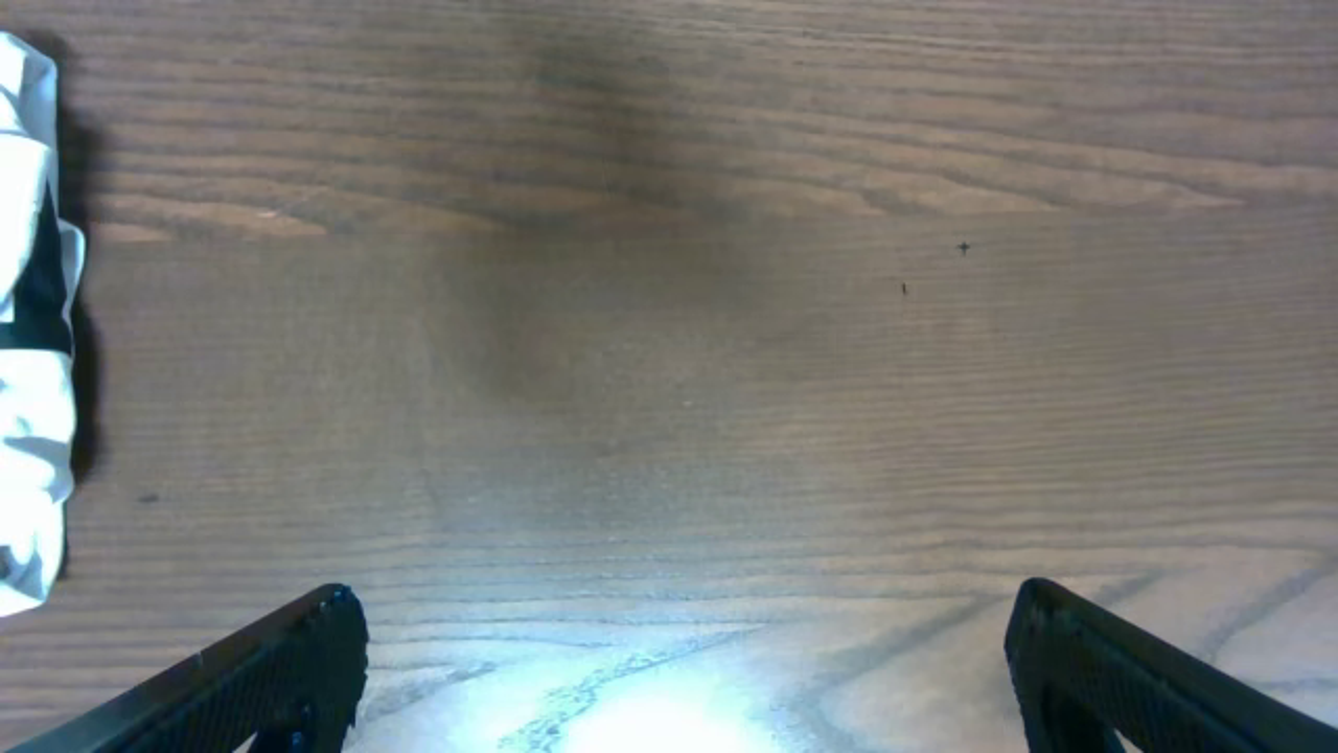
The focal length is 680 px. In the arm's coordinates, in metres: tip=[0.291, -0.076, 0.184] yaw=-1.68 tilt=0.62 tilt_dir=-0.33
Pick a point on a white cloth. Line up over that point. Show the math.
White cloth: pixel (38, 239)
Where the gripper would land: (597, 524)
Gap right in the image ≈ -0.208 m
Gap up in the image ≈ 0.104 m
Image right, in the arm's axes = (cos(yaw), sin(yaw)) = (cos(-1.68), sin(-1.68)) = (-0.109, -0.994)
Image up, in the arm's axes = (-sin(yaw), cos(yaw)) = (0.994, -0.109)
Move = gap right × image right + gap up × image up = -0.208 × (-0.109, -0.994) + 0.104 × (0.994, -0.109) = (0.126, 0.195) m
Goal = tip + move = (0.291, -0.076) + (0.126, 0.195) = (0.417, 0.119) m
Length of the move = √(0.126² + 0.195²) = 0.232 m
Already lined up (within 0.02 m)? 0.232 ≥ 0.02, so no
